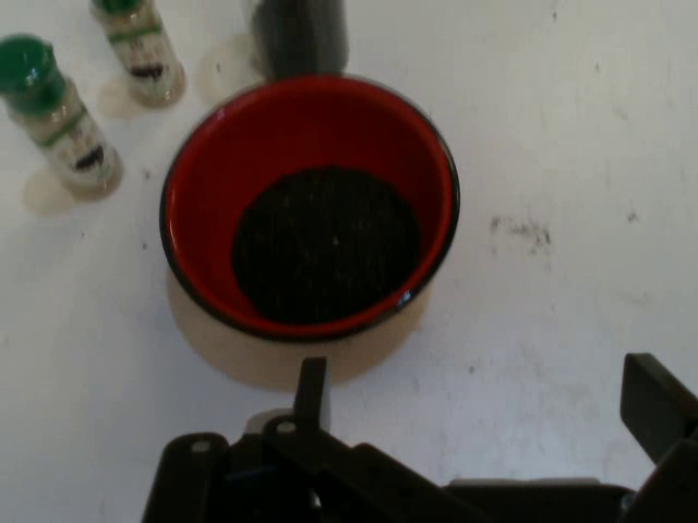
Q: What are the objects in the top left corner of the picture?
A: They are two small clear bottles with green caps and labels, like spice jars.
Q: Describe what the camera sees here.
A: A red bowl with a dark rim sits on a scuffed white surface, with a dark area at its bottom. Two small clear bottles with green caps stand to the upper left, and part of another dark-looking container shows behind the bowl. The black gripper is visible along the bottom edge.
Q: how far away is the bowl seen at <206, 197> from the camera in this shot
Report lengths in metres. Format: JSON
A: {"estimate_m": 0.373}
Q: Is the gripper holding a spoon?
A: No, it isn't.
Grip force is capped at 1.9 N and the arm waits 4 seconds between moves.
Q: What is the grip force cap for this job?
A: The grip force is capped at 1.9 N.
